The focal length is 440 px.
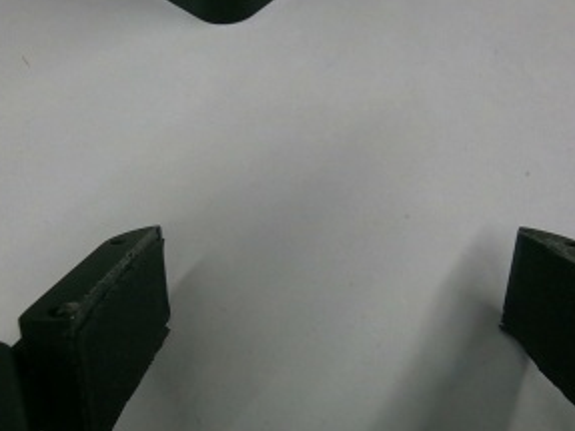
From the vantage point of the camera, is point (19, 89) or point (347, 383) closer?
point (347, 383)

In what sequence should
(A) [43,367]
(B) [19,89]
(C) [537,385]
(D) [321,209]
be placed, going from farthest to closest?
(B) [19,89]
(D) [321,209]
(C) [537,385]
(A) [43,367]

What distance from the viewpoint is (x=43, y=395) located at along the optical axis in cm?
6.2

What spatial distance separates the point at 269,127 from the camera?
0.441 feet

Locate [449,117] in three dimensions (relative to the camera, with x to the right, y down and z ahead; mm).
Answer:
(50, -30, 134)

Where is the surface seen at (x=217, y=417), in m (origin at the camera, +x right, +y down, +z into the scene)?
(-0.016, 0.046, 0.098)

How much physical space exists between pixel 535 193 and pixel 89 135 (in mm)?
133

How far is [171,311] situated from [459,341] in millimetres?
72

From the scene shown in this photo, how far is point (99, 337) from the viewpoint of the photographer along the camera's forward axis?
66mm

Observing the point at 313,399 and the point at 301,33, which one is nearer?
the point at 313,399

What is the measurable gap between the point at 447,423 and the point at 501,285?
0.123 ft

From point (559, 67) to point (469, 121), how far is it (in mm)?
41

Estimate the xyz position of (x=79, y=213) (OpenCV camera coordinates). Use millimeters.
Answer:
(-58, -1, 122)

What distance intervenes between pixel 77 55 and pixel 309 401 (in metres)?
0.134

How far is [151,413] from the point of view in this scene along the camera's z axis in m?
0.099

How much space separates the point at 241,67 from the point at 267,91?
0.045 feet

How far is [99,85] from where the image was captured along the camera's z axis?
14.4cm

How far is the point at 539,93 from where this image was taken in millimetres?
137

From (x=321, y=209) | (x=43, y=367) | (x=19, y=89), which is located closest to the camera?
(x=43, y=367)

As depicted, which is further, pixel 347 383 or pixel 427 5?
pixel 427 5

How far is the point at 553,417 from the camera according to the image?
0.291ft

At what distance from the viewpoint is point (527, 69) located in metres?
0.142

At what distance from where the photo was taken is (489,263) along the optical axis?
113 mm
